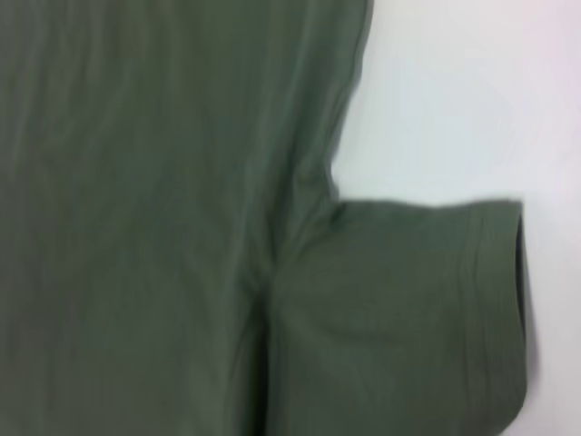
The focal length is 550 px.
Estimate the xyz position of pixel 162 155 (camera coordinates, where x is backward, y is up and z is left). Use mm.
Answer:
(-341, 39, 83)

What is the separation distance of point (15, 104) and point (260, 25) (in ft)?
0.705

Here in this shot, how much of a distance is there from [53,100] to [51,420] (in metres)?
0.223

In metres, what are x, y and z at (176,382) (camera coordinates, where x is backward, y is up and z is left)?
(-0.284, -0.084, 0.061)

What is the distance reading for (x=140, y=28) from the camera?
1.265 ft

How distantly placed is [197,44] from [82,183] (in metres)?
0.117

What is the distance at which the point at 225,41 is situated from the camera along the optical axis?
348 mm

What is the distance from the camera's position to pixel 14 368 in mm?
335

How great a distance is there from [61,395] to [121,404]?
1.75 inches

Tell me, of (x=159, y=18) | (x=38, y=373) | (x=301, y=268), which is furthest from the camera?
(x=159, y=18)

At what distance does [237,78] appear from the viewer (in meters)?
0.334

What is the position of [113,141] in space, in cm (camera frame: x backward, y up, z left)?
(-36.1, 5.1, 11.9)

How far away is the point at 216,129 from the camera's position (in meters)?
0.329

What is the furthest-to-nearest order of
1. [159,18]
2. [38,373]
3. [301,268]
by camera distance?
1. [159,18]
2. [38,373]
3. [301,268]

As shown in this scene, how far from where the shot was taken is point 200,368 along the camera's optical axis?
0.279 m

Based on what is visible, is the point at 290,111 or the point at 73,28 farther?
the point at 73,28

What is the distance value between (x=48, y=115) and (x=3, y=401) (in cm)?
19.6

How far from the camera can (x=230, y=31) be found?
0.348m

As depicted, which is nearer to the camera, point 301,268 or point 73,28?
point 301,268

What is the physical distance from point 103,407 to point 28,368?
0.065 m

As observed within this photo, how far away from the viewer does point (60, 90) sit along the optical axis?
404 millimetres

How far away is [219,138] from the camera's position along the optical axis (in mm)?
326

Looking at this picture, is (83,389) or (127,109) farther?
(127,109)
